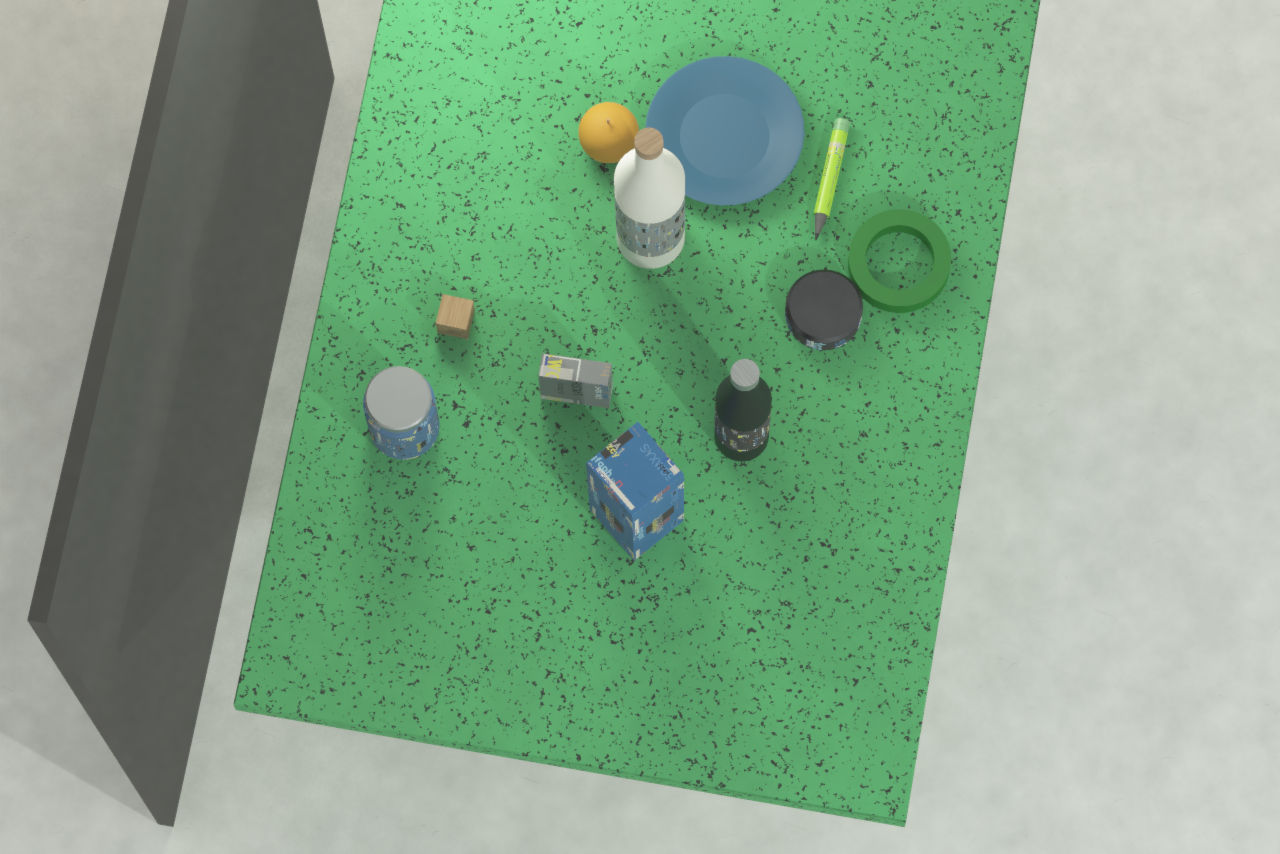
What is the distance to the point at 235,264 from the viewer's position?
4881 mm

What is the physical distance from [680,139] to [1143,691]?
1.086 metres

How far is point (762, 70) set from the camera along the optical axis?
14.947 feet

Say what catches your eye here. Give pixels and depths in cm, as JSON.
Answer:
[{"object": "marker", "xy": [830, 173], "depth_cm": 452.4}, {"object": "box", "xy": [575, 380], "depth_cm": 438.9}]

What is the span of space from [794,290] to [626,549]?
1.124 feet

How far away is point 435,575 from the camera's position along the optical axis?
14.483 ft

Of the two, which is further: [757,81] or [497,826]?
[497,826]

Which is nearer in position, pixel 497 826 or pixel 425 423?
pixel 425 423

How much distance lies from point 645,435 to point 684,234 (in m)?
0.328

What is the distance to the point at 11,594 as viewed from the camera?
5.226 meters

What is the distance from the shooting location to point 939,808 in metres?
5.136

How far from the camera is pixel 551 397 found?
4460mm

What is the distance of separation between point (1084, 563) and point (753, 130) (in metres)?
0.952

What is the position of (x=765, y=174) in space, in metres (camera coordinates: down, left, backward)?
(-0.281, -0.140, -4.530)

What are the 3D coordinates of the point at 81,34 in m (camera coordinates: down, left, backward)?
(-0.525, 0.748, -5.445)

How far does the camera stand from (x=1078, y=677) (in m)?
5.183

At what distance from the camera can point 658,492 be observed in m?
4.246
